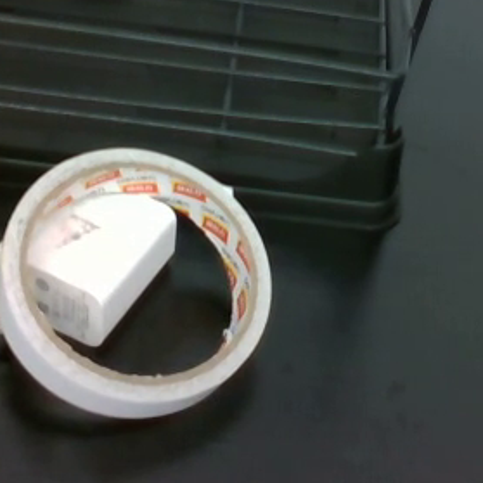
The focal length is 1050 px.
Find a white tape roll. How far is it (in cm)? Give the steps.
Pixel: (106, 392)
Edges: (6, 234), (260, 336)
Size in the image = √((260 − 6)² + (336 − 234)²) = 274 px
Real size ≈ 9.5 cm
Distance = focal length × real size ÷ size in the image = 1050 × 9.5 ÷ 274 = 36.4 cm
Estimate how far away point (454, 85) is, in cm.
54.2
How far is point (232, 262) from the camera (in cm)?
40.3
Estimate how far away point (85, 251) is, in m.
0.380
